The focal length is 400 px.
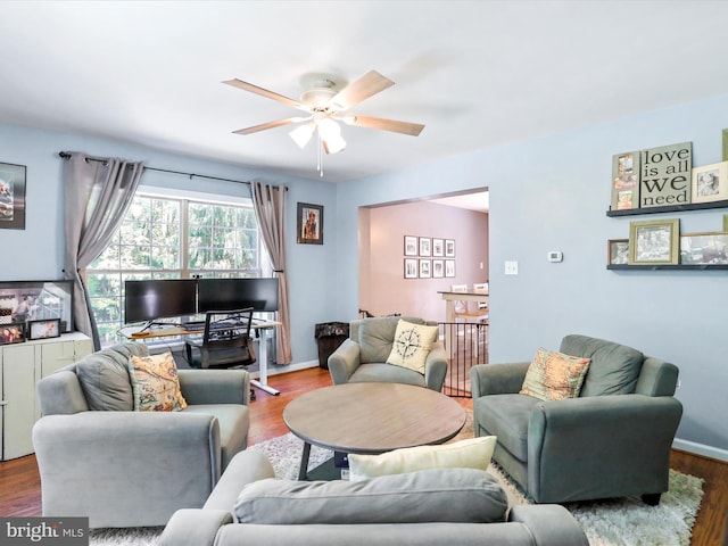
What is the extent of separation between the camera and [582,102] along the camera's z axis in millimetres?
2873

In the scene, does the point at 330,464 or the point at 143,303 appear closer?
the point at 330,464

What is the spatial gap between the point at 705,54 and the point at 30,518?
4346 millimetres

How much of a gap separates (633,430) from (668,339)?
49.1 inches

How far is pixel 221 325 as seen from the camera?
3.77 metres

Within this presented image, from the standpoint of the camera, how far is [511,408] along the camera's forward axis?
246 cm

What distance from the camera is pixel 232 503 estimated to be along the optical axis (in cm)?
124

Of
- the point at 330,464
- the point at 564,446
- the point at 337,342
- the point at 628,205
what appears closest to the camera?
the point at 564,446

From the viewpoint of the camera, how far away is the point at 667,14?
186cm

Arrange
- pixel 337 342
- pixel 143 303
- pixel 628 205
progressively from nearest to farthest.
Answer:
pixel 628 205 → pixel 143 303 → pixel 337 342

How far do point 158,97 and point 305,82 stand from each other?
3.53 feet

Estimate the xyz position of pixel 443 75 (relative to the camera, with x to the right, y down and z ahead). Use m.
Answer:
(0.48, -1.21, 2.44)

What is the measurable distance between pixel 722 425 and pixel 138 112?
4770 millimetres

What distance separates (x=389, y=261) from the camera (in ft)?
21.6

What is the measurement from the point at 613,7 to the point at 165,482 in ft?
10.0

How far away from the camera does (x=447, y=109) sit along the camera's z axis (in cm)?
297

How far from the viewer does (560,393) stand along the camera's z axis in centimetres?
253

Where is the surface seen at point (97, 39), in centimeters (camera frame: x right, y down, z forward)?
(-137, -120, 205)

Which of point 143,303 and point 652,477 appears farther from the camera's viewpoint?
point 143,303

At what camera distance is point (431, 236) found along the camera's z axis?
7406mm

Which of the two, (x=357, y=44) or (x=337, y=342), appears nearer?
(x=357, y=44)

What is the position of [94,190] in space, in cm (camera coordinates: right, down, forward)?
(-249, -76, 369)

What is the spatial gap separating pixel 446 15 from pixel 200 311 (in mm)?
3517
